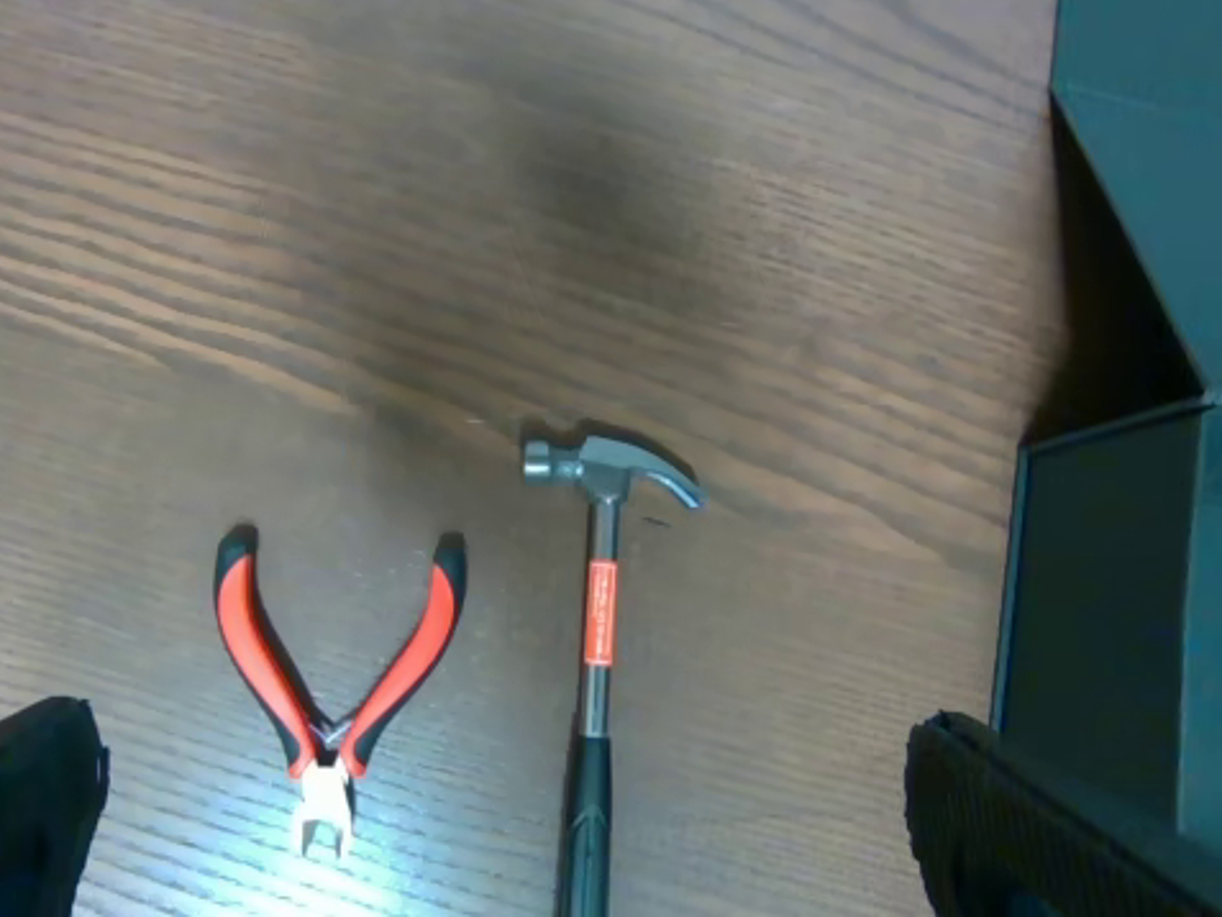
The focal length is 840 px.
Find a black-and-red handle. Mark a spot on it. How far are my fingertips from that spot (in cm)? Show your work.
Where the fingertips would meet: at (502, 751), depth ≈ 9.5 cm
Black-and-red handle: at (416, 662), depth ≈ 27.8 cm
Ahead = object depth - fingertip depth = 27.8 - 9.5 = 18.3 cm
Right of the fingertips ≈ -3.1 cm
Down from the fingertips ≈ 3.5 cm
Straight-line distance = sqrt(ahead^2 + right^2 + down^2) = sqrt(18.3^2 + (-3.1)^2 + 3.5^2) = 18.9 cm
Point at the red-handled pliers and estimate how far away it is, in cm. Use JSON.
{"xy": [326, 746], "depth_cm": 27.6}
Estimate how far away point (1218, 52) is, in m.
0.365
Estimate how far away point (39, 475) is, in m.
0.288
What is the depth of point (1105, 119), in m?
0.348
